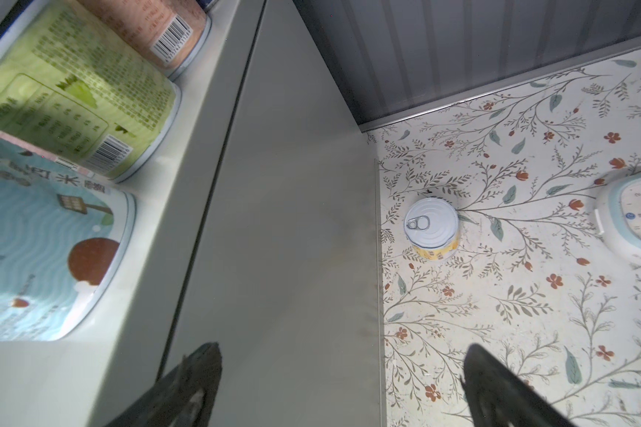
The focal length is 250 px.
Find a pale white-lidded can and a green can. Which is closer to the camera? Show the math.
Pale white-lidded can: pixel (432, 231), depth ≈ 35.2 cm
Green can: pixel (89, 103), depth ≈ 12.4 cm
Depths: 12.4 < 35.2
Closer: green can
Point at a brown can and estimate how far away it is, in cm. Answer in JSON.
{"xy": [163, 28], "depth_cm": 16.1}
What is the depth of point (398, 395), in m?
0.346
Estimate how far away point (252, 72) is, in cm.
18.9
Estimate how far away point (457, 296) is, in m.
0.360
